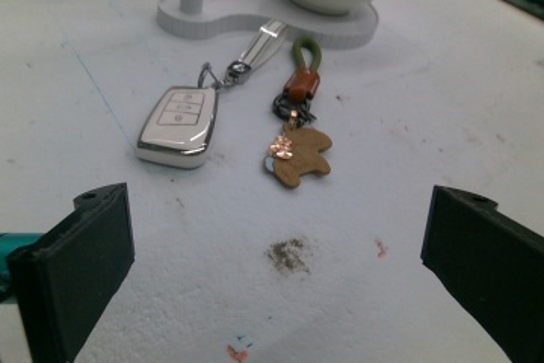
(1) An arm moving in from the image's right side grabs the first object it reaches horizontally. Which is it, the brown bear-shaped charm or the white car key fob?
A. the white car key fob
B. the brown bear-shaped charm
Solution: B. the brown bear-shaped charm
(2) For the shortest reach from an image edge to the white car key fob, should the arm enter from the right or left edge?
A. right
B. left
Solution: B. left
